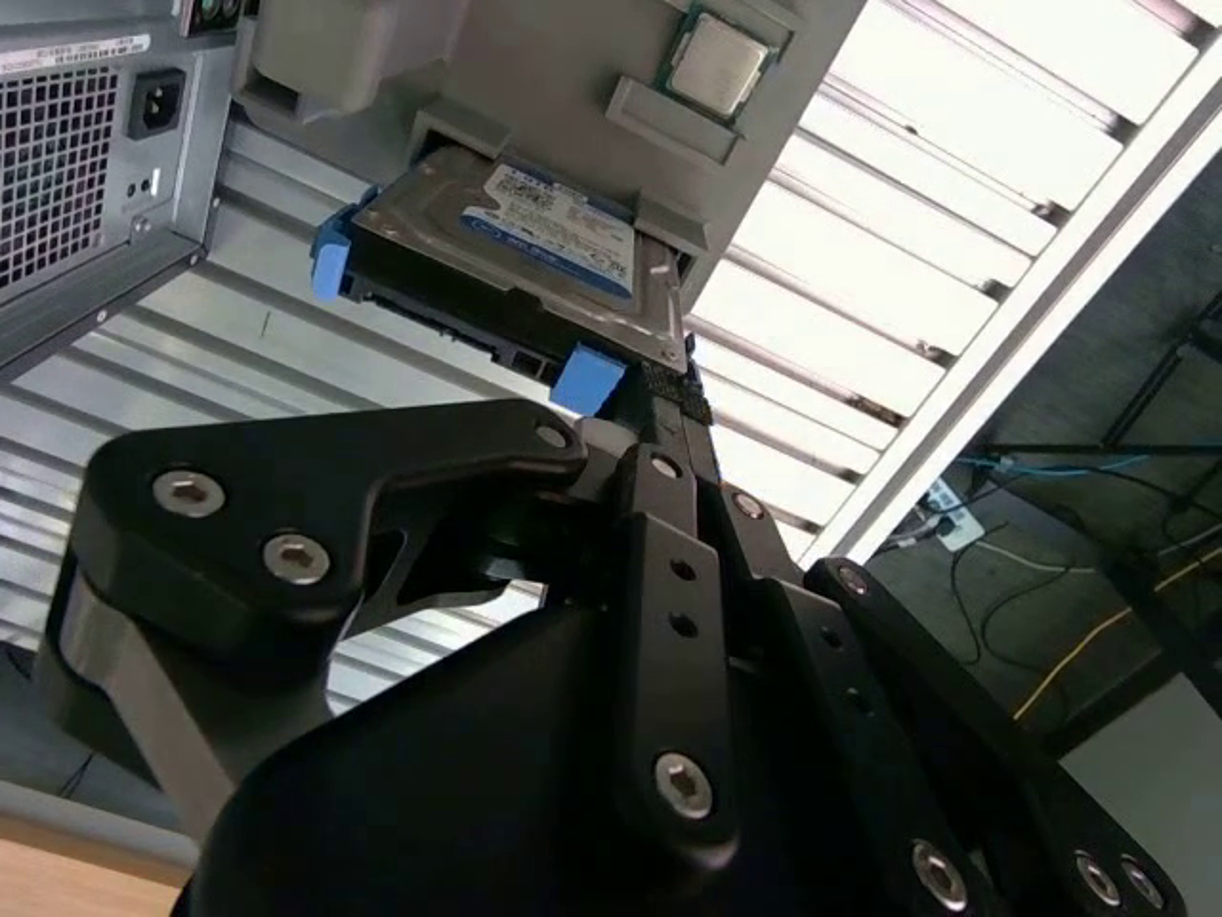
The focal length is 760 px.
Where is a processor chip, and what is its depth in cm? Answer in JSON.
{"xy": [718, 62], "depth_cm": 29.8}
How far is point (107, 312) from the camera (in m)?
0.296
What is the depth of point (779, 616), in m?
0.096
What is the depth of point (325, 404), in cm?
41.2
